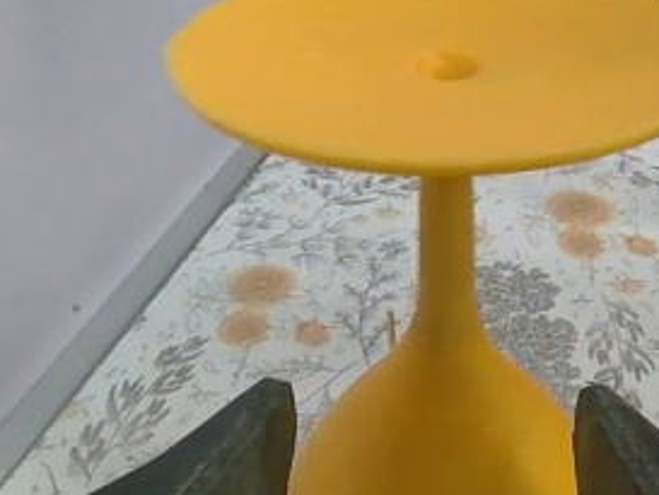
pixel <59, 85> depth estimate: 19.9 inches
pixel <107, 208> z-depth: 22.6 inches
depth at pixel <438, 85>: 4.7 inches
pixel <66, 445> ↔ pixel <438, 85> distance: 15.5 inches
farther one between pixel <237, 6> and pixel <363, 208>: pixel <363, 208>
